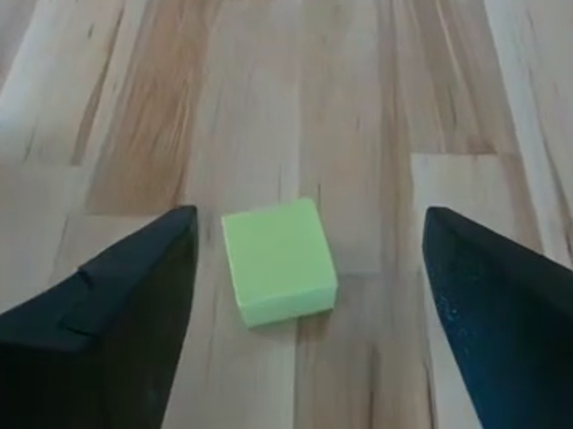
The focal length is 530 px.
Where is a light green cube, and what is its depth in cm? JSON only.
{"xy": [280, 263], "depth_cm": 15.8}
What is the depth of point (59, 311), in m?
0.063
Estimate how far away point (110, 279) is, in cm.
7.2
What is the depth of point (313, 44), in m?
0.245
